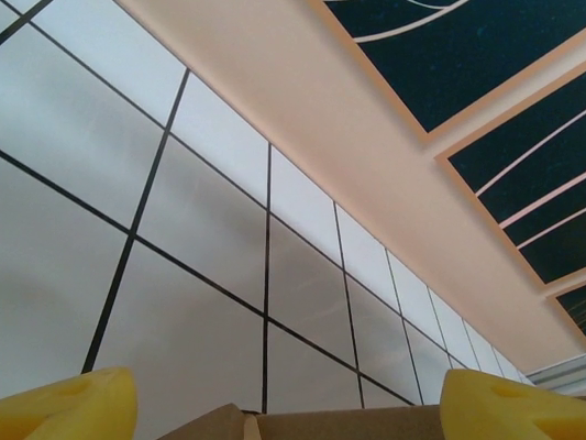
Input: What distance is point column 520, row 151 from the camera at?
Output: Close to 0.487 m.
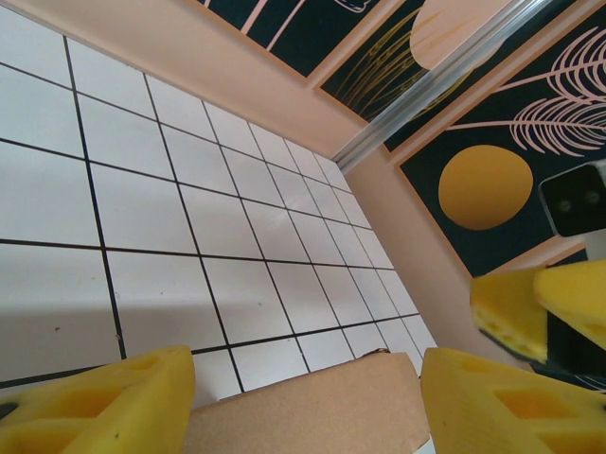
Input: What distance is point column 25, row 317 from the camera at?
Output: Close to 0.244 m.
